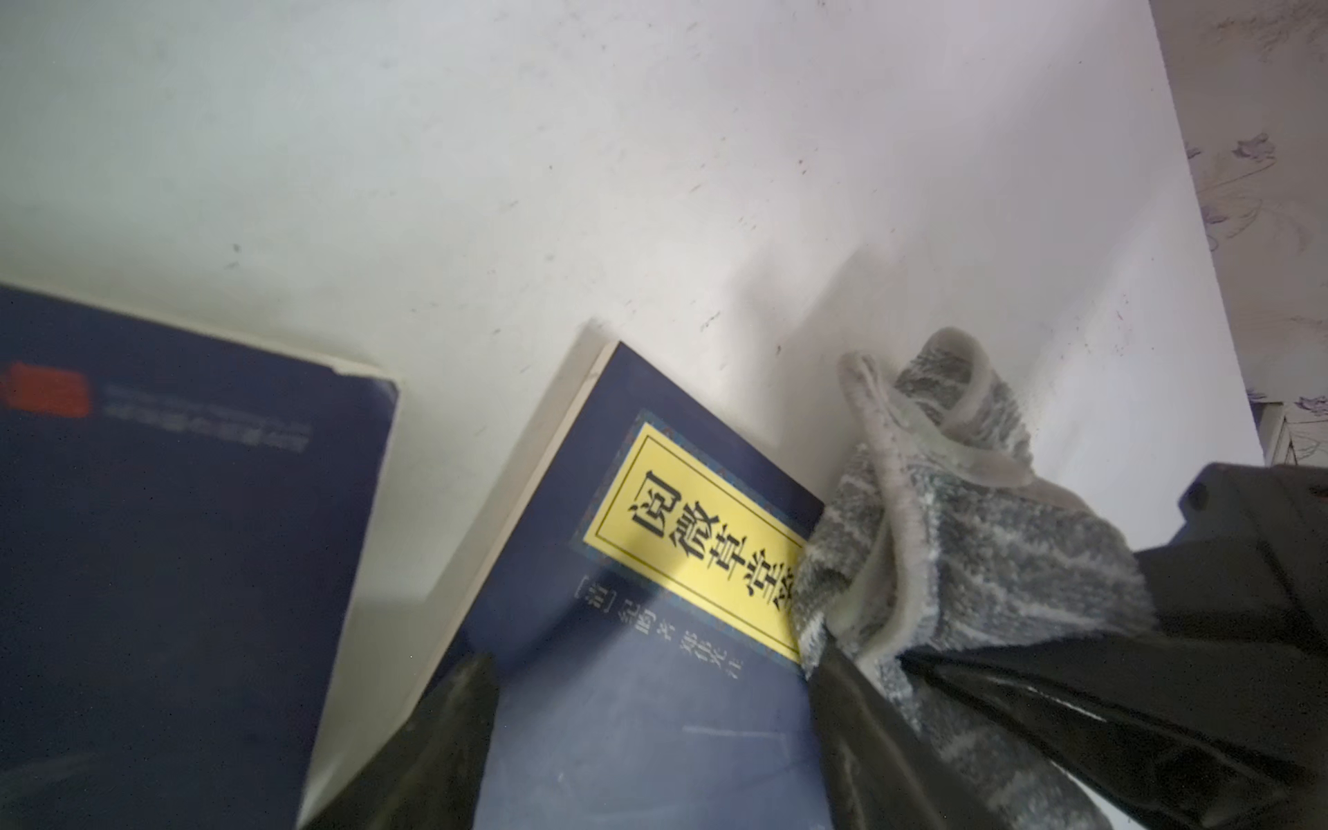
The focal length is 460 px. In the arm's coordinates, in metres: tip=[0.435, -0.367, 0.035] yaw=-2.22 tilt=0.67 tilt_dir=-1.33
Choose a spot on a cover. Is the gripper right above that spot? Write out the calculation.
Cover: at (560, 590)
Spot straight below the gripper: (614, 625)
Gap right in the picture ≈ -0.013 m
Gap up in the picture ≈ 0.010 m
Picture right, in the arm's axes = (cos(yaw), sin(yaw)) = (cos(-2.22), sin(-2.22)) = (-0.605, -0.797)
Picture up, in the arm's axes = (-sin(yaw), cos(yaw)) = (0.797, -0.605)
Move = gap right × picture right + gap up × picture up = -0.013 × (-0.605, -0.797) + 0.010 × (0.797, -0.605) = (0.016, 0.004) m
New position = tip + move = (0.435, -0.367) + (0.016, 0.004) = (0.451, -0.363) m
Distance to move = √(0.016² + 0.004²) = 0.016 m
Lined up (within 0.02 m)? 0.016 < 0.02, so yes
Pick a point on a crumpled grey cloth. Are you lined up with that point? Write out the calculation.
Crumpled grey cloth: at (971, 539)
Spot straight below the gripper: (614, 625)
Gap right in the picture ≈ 0.092 m
Gap up in the picture ≈ 0.018 m
Picture right, in the arm's axes = (cos(yaw), sin(yaw)) = (cos(-2.22), sin(-2.22)) = (-0.605, -0.797)
Picture up, in the arm's axes = (-sin(yaw), cos(yaw)) = (0.797, -0.605)
Move = gap right × picture right + gap up × picture up = 0.092 × (-0.605, -0.797) + 0.018 × (0.797, -0.605) = (-0.041, -0.084) m
New position = tip + move = (0.435, -0.367) + (-0.041, -0.084) = (0.394, -0.451) m
Distance to move = √((-0.041)² + (-0.084)²) = 0.093 m
Lined up (within 0.02 m)? 0.093 ≥ 0.02, so no
